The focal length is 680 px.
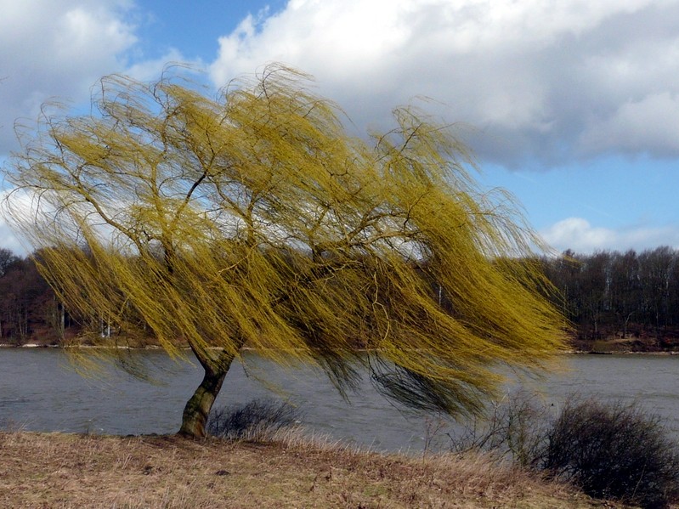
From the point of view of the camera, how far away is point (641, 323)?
47991 mm

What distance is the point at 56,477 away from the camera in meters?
6.47

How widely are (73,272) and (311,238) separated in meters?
2.95

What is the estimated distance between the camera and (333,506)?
620cm

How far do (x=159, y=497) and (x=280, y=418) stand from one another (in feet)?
22.4

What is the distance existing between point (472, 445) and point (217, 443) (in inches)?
155

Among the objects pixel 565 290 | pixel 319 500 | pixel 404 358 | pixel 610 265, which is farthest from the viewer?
pixel 610 265

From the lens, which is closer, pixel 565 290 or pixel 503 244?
pixel 503 244

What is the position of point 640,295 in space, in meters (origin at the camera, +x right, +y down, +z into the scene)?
(21.83, 2.96, 49.18)

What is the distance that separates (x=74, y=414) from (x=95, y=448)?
29.3ft

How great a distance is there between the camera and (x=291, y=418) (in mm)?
12994

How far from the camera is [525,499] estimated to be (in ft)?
25.7

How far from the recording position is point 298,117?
8.39 meters

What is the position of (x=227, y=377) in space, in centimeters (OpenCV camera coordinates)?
(-396, 435, 2395)

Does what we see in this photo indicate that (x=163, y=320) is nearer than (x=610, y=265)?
Yes

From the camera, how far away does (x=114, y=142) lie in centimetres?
852

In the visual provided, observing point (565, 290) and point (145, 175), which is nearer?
point (145, 175)

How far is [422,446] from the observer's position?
13.0 m

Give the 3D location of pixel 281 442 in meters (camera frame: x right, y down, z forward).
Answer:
(-0.84, 2.72, 9.85)

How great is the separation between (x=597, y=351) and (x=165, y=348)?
38.4m

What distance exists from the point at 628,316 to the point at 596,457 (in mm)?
38961

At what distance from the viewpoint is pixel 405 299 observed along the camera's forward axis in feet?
26.3

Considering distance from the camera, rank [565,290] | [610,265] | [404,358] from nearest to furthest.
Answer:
[404,358], [565,290], [610,265]
